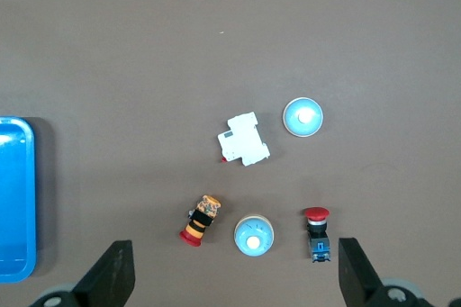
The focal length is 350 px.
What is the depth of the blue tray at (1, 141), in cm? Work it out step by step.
Real span ~ 26.1 cm
Edges: (2, 117), (2, 282)
Span in pixels = 282 - 117 = 165 px
Distance = focal length * real span / span in pixels = 350 * 26.1 / 165 = 55.4 cm
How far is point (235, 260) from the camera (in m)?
0.573
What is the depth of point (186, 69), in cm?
57.8
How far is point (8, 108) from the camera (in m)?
0.581
